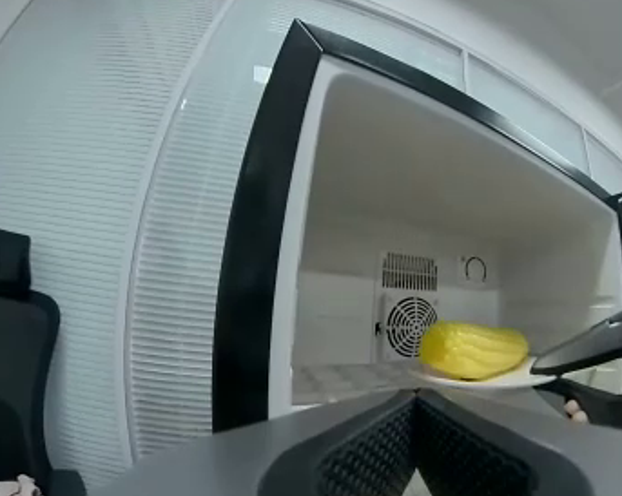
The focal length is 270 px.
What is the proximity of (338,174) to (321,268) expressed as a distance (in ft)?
0.430

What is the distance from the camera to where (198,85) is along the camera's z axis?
2.841 feet

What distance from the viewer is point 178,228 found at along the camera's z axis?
771mm

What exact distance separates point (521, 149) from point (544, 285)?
245 mm

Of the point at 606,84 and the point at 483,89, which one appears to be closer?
the point at 483,89

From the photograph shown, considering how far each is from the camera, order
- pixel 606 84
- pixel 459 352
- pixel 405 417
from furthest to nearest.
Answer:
pixel 606 84 → pixel 459 352 → pixel 405 417

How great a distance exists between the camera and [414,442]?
8.8 cm

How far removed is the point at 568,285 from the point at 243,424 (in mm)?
382

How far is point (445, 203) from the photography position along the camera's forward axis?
259 millimetres

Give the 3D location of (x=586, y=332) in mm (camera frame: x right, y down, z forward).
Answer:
(190, 63, 123)

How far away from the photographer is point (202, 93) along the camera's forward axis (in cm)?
86.2

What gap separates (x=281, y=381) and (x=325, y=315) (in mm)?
216

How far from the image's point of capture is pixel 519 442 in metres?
0.048

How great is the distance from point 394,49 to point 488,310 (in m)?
1.202

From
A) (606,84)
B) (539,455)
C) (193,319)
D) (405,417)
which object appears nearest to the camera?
(539,455)

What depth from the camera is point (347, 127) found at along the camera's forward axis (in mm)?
170

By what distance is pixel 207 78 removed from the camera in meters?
0.875

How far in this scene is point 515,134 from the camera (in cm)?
15.8

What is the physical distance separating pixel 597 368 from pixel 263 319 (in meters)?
0.368

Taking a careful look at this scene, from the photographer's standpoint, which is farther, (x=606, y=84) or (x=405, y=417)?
(x=606, y=84)

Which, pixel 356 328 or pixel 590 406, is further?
pixel 356 328

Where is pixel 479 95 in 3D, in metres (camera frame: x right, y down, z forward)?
(0.761, -0.781, 1.061)

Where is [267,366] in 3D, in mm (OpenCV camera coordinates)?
(-19, 45, 105)
